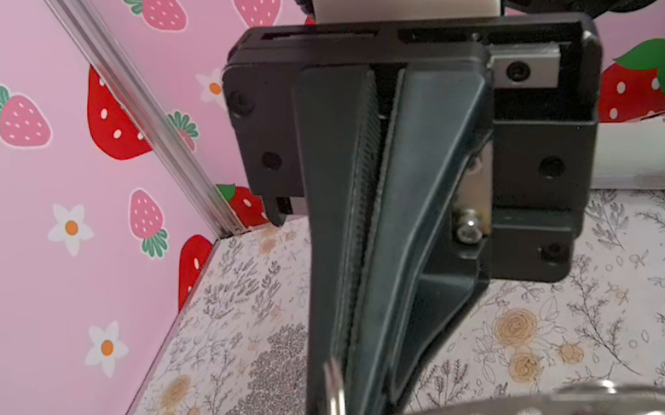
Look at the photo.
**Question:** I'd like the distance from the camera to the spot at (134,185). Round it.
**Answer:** 33 inches

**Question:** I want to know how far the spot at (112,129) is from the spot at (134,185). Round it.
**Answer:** 3 inches

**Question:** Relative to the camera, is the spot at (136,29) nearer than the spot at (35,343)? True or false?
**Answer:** False

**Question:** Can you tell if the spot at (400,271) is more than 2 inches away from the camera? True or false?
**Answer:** True

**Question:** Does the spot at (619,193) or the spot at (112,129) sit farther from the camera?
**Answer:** The spot at (112,129)

